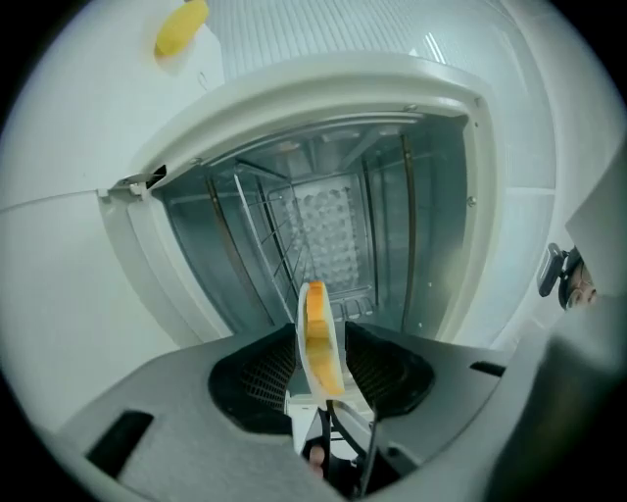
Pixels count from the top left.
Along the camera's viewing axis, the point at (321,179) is 276 mm out.
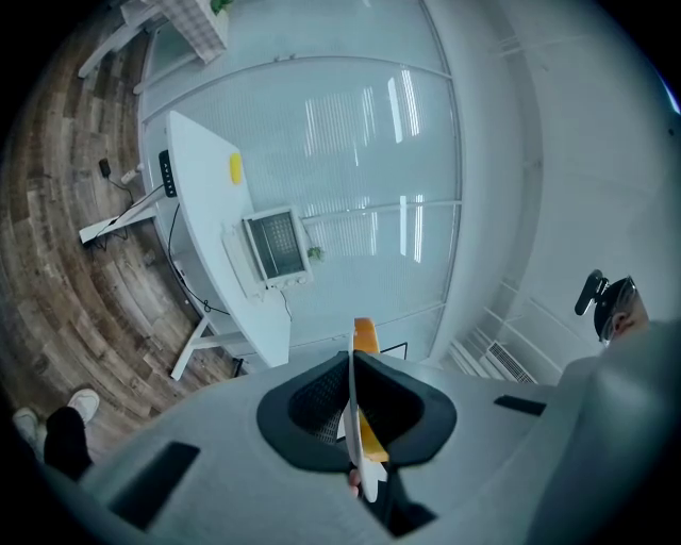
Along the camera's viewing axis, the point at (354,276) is 1284 mm out.
